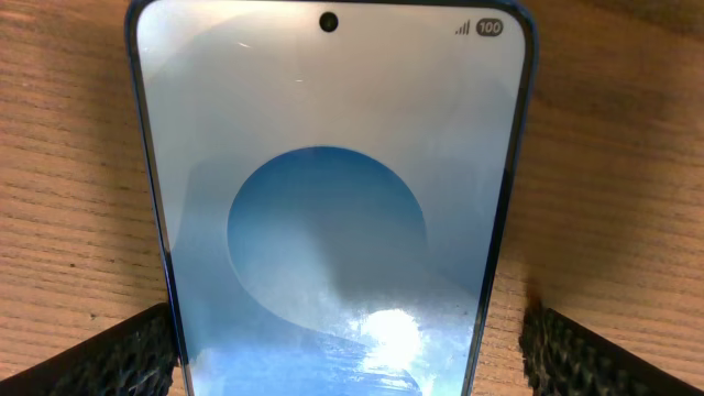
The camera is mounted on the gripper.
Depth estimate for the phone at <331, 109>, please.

It's 2.6 inches away.

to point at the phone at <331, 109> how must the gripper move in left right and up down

Move 0.1 inches to the left and 2.3 inches up to align with the phone at <331, 109>.

